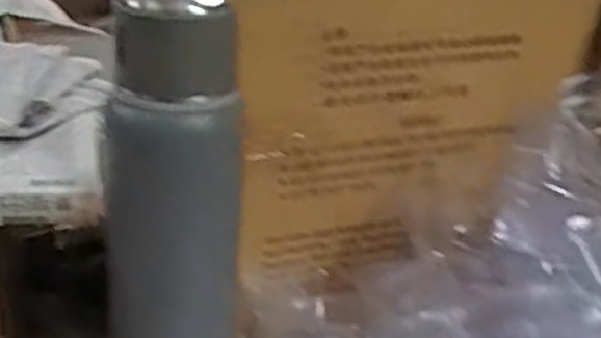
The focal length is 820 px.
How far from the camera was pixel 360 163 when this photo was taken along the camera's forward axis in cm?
58.8

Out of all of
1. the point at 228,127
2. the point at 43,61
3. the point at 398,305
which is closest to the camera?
the point at 228,127

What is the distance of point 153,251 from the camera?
497 mm

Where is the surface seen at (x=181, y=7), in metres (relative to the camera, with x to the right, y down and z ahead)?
(-0.063, -0.084, 0.430)

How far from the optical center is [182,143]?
1.498 feet

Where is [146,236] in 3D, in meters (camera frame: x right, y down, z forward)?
(-0.093, 0.041, 0.490)

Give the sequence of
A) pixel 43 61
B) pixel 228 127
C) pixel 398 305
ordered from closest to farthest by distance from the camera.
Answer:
pixel 228 127
pixel 398 305
pixel 43 61

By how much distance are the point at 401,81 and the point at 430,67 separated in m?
0.023

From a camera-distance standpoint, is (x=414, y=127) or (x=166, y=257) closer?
(x=166, y=257)

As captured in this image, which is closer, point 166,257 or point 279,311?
point 166,257

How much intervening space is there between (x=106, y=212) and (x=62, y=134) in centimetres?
8.8

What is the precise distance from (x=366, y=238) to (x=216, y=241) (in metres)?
0.149

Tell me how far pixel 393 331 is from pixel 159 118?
22.4 centimetres

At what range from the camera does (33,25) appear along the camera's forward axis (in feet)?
3.167

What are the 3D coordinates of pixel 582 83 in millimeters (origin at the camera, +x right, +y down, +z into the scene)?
(187, -56, 557)

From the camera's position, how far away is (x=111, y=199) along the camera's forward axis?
48.0cm

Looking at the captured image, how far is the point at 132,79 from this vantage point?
17.33 inches

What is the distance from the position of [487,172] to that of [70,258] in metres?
0.347

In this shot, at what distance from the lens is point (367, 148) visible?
584mm

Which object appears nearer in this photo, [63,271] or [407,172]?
[407,172]

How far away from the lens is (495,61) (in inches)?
23.38

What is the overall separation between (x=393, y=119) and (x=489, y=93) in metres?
0.073

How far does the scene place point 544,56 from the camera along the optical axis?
0.618 metres
